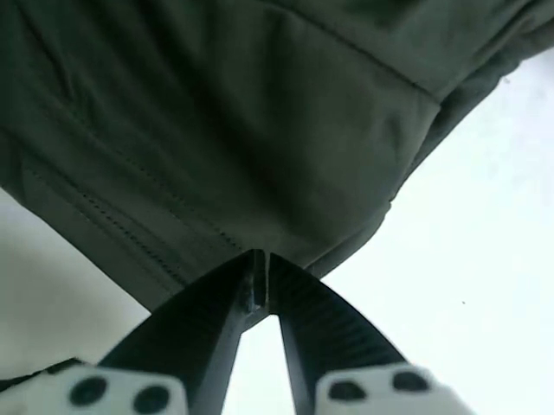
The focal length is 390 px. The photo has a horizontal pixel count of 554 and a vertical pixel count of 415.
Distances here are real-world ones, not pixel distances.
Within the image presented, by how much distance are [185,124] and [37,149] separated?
4.7 centimetres

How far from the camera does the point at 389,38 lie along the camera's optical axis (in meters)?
0.104

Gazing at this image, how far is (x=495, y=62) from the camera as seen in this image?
116 mm

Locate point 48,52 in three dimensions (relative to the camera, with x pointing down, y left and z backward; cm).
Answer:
(-4.7, 7.1, -11.7)

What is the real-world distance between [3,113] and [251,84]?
0.252 feet

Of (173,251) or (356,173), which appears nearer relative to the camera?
(356,173)

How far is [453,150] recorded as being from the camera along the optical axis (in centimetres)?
13.6

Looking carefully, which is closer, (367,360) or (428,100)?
(367,360)

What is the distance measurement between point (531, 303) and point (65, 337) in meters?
0.185

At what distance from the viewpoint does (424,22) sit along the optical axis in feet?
0.340

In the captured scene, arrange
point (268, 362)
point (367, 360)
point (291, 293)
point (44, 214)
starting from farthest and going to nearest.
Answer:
point (268, 362)
point (44, 214)
point (291, 293)
point (367, 360)

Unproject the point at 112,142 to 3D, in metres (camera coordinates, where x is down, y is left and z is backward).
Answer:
(-0.021, 0.056, -0.126)

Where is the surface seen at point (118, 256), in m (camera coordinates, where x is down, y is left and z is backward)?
(0.018, 0.061, -0.142)

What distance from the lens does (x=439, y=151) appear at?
136 millimetres

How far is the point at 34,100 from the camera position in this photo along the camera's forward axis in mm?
121

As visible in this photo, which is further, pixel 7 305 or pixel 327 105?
pixel 7 305

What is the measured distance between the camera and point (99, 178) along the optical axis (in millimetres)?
130

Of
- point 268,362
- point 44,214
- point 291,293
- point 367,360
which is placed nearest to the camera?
point 367,360

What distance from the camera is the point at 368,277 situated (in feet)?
0.493

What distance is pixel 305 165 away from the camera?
0.396 ft

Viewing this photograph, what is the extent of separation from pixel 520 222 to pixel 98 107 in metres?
0.153

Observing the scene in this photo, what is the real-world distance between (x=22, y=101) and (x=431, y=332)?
0.550 feet
